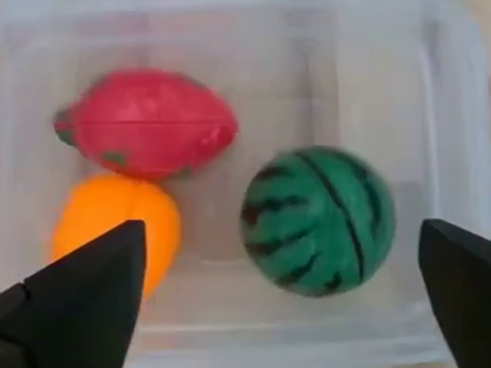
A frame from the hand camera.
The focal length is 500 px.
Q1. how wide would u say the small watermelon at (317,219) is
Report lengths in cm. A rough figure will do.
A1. 6

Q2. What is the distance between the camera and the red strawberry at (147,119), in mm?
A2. 191

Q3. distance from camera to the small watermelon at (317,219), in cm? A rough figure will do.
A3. 18

